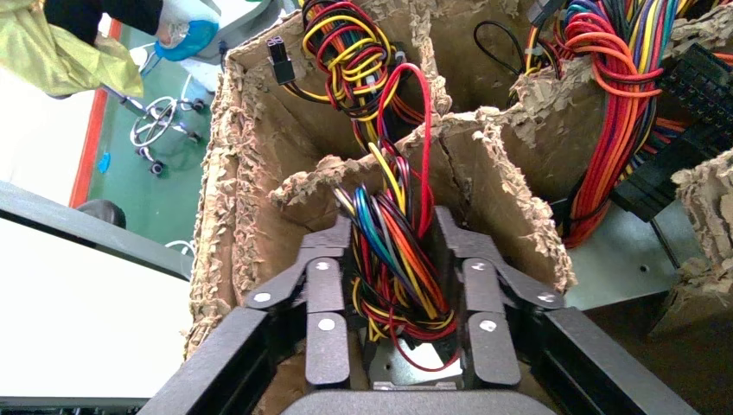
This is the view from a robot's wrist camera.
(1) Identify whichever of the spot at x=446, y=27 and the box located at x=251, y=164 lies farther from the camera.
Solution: spot at x=446, y=27
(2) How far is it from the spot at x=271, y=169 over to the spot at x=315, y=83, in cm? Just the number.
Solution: 5.4
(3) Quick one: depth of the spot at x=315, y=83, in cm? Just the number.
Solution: 19.6
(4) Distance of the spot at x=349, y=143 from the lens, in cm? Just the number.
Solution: 22.2
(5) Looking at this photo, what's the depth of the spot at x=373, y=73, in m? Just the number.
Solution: 0.162
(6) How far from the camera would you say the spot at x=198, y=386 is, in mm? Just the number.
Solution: 67
